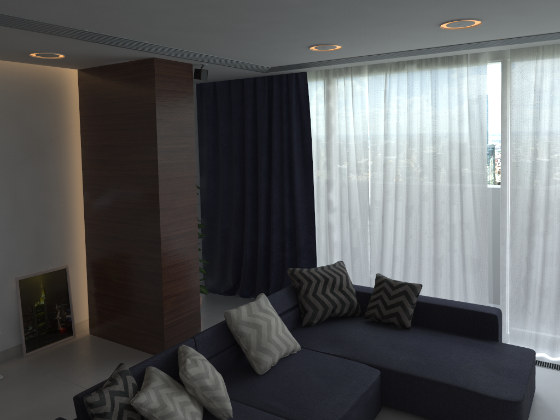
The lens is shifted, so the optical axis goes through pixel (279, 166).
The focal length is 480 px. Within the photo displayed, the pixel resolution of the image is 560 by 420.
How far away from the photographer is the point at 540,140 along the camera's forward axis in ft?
12.9

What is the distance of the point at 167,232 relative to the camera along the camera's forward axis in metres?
4.14

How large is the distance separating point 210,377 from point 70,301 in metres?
2.52

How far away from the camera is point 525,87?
3.98 m

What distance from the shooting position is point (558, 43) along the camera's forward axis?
3.76 metres

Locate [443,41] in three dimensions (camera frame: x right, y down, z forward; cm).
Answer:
(121, -93, 358)

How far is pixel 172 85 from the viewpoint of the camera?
416 cm

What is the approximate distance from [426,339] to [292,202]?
2.15 metres

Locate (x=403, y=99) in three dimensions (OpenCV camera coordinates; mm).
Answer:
(1183, -643, 4632)

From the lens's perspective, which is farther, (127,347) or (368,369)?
(127,347)

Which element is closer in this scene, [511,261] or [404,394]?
[404,394]

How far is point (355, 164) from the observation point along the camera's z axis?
4889mm

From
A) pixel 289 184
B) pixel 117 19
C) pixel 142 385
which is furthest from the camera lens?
pixel 289 184

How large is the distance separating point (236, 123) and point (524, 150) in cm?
300

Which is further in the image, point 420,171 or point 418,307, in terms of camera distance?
point 420,171

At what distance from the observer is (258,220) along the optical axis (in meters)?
5.48

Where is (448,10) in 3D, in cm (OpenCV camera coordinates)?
(94, -87, 270)

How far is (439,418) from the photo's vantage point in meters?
3.07

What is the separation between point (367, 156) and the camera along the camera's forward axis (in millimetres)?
4822

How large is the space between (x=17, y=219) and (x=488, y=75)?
14.2 ft

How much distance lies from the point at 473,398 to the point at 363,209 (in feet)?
7.21

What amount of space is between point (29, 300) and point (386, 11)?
3845 millimetres

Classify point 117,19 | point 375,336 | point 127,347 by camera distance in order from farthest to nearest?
point 127,347 → point 375,336 → point 117,19
